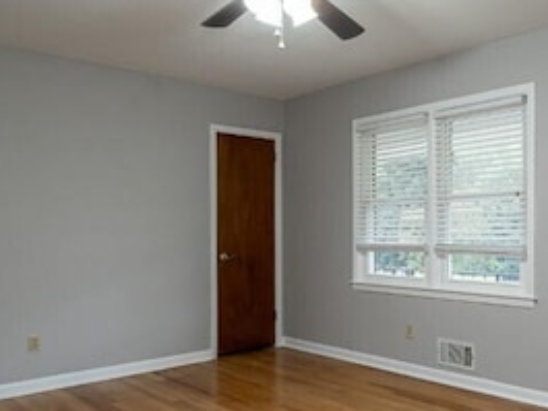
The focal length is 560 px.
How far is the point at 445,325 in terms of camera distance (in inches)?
161

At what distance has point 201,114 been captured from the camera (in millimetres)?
5469

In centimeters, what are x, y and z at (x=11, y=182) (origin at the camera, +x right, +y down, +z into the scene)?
(-181, -15, 472)

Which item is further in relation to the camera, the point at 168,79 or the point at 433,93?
the point at 168,79

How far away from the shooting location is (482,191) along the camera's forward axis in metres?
3.89

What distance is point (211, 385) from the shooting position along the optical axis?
4.52 m

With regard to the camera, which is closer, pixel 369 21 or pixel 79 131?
pixel 369 21

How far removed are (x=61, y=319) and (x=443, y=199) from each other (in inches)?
122

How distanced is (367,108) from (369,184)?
0.68m

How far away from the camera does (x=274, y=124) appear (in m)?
5.87

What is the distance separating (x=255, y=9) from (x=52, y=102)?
8.75ft

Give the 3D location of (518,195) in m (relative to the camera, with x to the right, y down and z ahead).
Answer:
(1.70, -0.08, 3.60)

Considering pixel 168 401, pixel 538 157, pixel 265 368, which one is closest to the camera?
pixel 538 157

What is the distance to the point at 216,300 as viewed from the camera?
18.0ft

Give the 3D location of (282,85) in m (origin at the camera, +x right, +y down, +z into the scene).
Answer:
(0.13, -1.11, 5.38)

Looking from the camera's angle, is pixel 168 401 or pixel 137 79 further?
pixel 137 79

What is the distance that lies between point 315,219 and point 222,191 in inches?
35.5

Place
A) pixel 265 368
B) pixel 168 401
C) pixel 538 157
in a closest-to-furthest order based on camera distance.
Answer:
pixel 538 157 → pixel 168 401 → pixel 265 368

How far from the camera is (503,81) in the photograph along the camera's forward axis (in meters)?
3.68

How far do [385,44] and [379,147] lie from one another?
109cm

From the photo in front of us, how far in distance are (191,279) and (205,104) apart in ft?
5.30

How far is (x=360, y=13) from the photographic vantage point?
11.4 ft

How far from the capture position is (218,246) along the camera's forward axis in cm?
551
